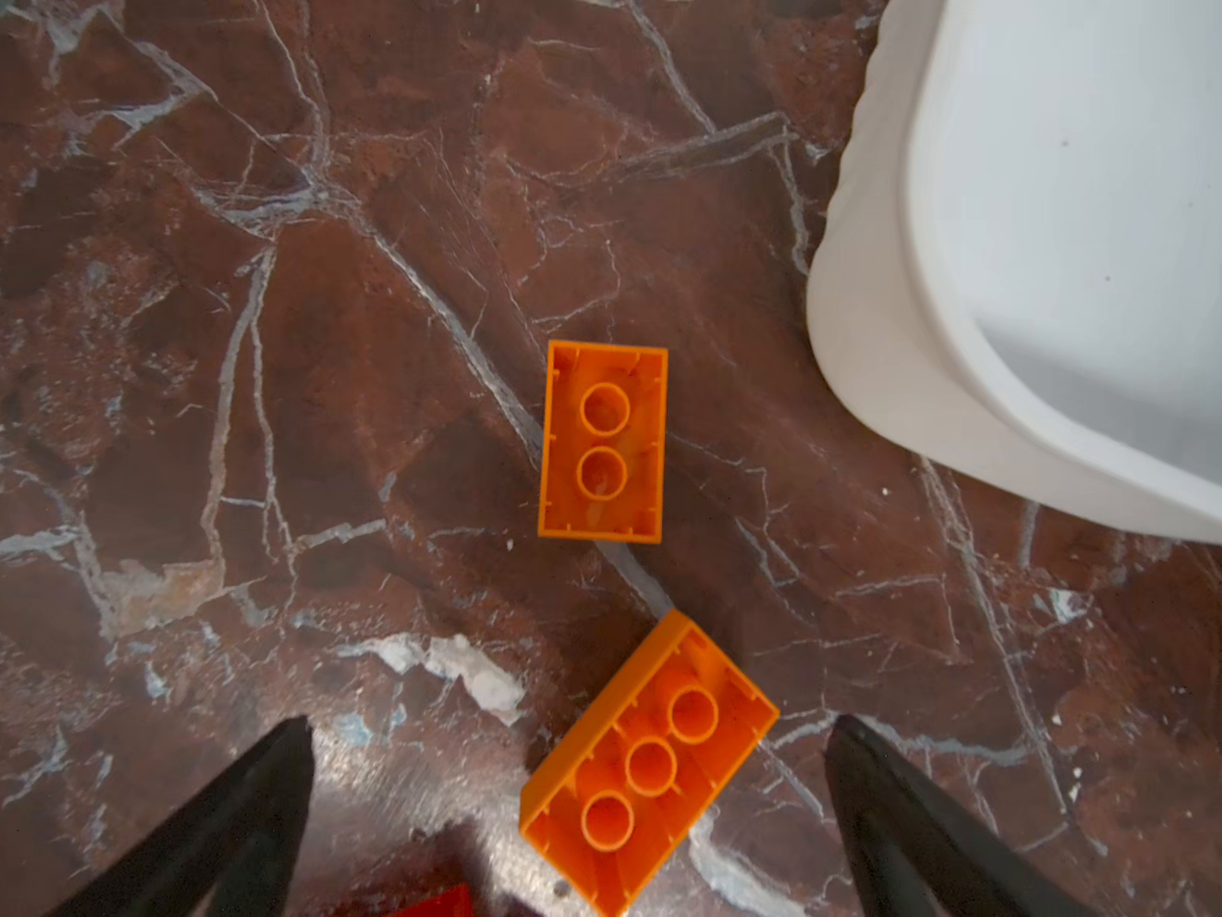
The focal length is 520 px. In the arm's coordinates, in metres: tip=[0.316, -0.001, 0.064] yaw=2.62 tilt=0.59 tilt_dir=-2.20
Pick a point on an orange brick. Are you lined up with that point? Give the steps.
Orange brick: at (644, 762)
Spot straight below the gripper: (549, 668)
Error right in the picture ~ 0.024 m
Error up in the picture ~ -0.018 m
Picture right, in the arm's axes = (cos(yaw), sin(yaw)) = (cos(2.62), sin(2.62)) = (-0.867, 0.498)
Picture up, in the arm's axes = (-sin(yaw), cos(yaw)) = (-0.498, -0.867)
Move = error right * picture right + error up * picture up = 0.024 * (-0.867, 0.498) + (-0.018) * (-0.498, -0.867) = (-0.012, 0.028) m
Goal = tip + move = (0.316, -0.001) + (-0.012, 0.028) = (0.304, 0.027) m
Distance to move = sqrt((-0.012)**2 + 0.028**2) = 0.030 m
Lined up (within 0.02 m)? 0.030 >= 0.02, so no
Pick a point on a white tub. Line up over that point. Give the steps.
White tub: at (1056, 303)
Spot straight below the gripper: (549, 668)
Error right in the picture ~ 0.163 m
Error up in the picture ~ 0.104 m
Picture right, in the arm's axes = (cos(yaw), sin(yaw)) = (cos(2.62), sin(2.62)) = (-0.867, 0.498)
Picture up, in the arm's axes = (-sin(yaw), cos(yaw)) = (-0.498, -0.867)
Move = error right * picture right + error up * picture up = 0.163 * (-0.867, 0.498) + 0.104 * (-0.498, -0.867) = (-0.193, -0.009) m
Goal = tip + move = (0.316, -0.001) + (-0.193, -0.009) = (0.123, -0.010) m
Distance to move = sqrt((-0.193)**2 + (-0.009)**2) = 0.193 m
Lined up already (within 0.02 m)? 0.193 >= 0.02, so no
